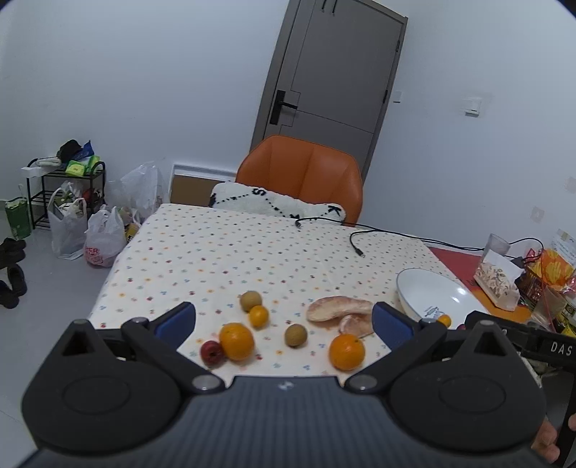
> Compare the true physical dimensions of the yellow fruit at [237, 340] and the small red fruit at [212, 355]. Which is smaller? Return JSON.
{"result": "small red fruit"}
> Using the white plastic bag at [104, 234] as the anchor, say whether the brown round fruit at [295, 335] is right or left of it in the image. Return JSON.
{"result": "right"}
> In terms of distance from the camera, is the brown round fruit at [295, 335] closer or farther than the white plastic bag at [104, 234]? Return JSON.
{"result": "closer"}
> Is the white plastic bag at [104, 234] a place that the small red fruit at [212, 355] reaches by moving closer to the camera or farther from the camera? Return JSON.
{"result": "farther"}
